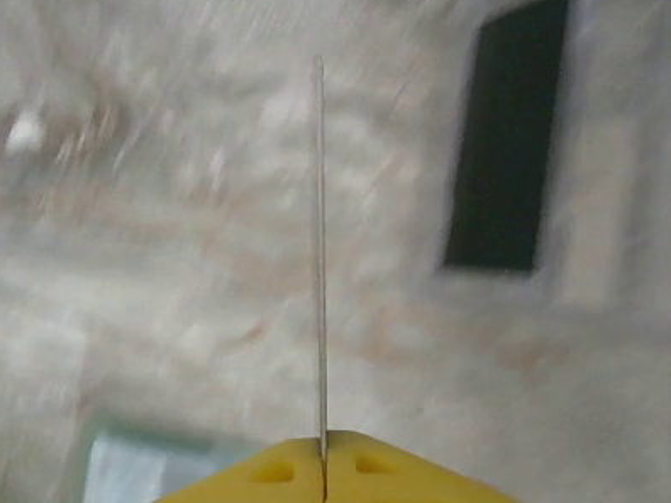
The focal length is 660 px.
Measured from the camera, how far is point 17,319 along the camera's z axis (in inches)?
11.44

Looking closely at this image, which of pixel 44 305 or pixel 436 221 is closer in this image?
pixel 436 221

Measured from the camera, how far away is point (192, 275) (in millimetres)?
264

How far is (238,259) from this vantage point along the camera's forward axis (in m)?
0.259

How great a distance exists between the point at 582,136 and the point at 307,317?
0.115m

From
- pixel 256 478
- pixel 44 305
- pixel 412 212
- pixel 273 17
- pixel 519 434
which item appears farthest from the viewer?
pixel 44 305

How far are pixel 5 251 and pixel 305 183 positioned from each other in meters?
0.149

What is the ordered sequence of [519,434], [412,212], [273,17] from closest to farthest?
1. [519,434]
2. [412,212]
3. [273,17]

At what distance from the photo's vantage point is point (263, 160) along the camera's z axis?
0.853 ft

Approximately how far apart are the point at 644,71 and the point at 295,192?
0.128 meters

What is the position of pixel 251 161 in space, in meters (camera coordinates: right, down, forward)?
(-0.033, -0.036, 0.262)

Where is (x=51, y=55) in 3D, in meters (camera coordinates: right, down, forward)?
(-0.134, -0.093, 0.303)

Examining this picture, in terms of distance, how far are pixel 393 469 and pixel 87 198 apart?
0.790 ft

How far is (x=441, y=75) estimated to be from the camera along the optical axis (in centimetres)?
24.0

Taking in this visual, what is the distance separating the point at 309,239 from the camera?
25.0 cm

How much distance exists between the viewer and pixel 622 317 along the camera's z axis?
0.212 meters

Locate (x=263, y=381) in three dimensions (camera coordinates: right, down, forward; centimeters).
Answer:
(-2.7, 4.8, 24.9)

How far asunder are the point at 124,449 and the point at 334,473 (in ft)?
0.645

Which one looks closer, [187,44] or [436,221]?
[436,221]

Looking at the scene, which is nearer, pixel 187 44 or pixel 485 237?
pixel 485 237

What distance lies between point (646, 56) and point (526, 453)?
136mm

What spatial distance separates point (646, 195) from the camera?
214mm

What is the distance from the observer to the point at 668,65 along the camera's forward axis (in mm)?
216
